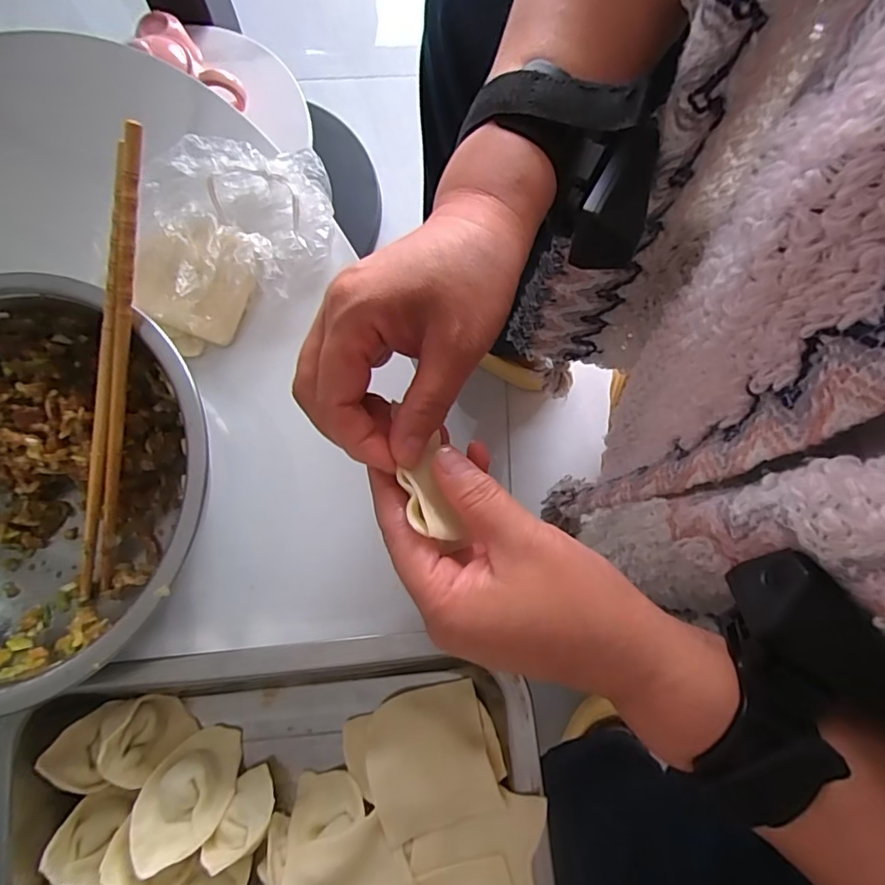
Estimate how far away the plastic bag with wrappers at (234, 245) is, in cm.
32.4
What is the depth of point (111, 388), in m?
0.264
